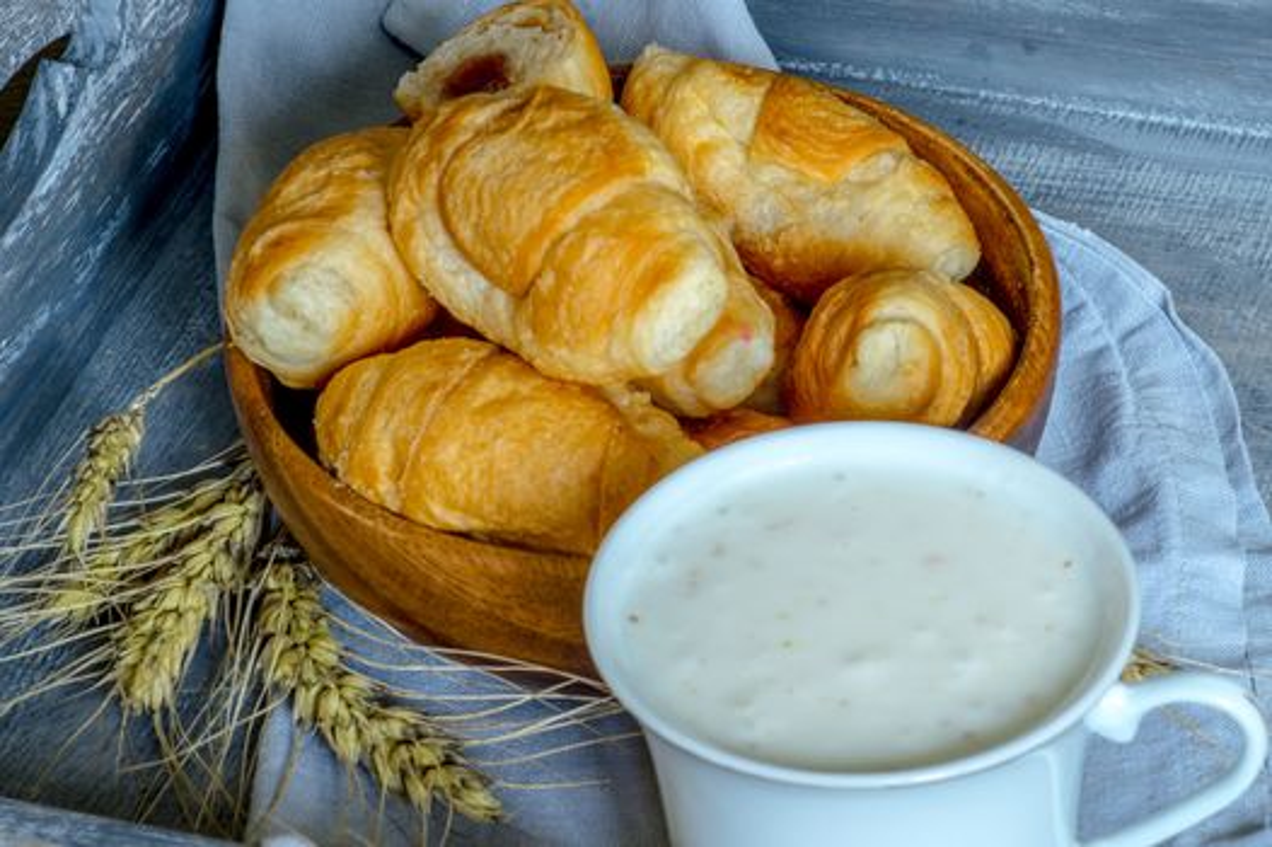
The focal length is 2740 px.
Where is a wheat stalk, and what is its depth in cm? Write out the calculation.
Pixel: (359, 703)
Endpoints: (262, 598), (472, 819)
Apparent size = √((472 - 262)² + (819 - 598)²) = 305 px
Real size ≈ 7.9 cm
Depth = focal length · real size / apparent size = 2740 · 7.9 / 305 = 71.0 cm
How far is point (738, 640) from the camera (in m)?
0.581
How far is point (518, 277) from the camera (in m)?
0.689
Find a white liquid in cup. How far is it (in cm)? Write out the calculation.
Pixel: (859, 620)
Endpoints: (622, 620), (1096, 615)
Apparent size = √((1096 - 622)² + (620 - 615)²) = 474 px
Real size ≈ 10.1 cm
Depth = focal length · real size / apparent size = 2740 · 10.1 / 474 = 58.4 cm
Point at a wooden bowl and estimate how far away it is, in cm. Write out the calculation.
Pixel: (540, 579)
Endpoints: (322, 572), (1055, 274)
Apparent size = √((1055 - 322)² + (572 - 274)²) = 791 px
Real size ≈ 19.9 cm
Depth = focal length · real size / apparent size = 2740 · 19.9 / 791 = 68.9 cm
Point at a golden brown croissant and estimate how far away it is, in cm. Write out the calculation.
Pixel: (494, 446)
Endpoints: (315, 412), (692, 456)
Apparent size = √((692 - 315)² + (456 - 412)²) = 380 px
Real size ≈ 9.5 cm
Depth = focal length · real size / apparent size = 2740 · 9.5 / 380 = 68.5 cm
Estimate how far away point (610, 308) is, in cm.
67.0
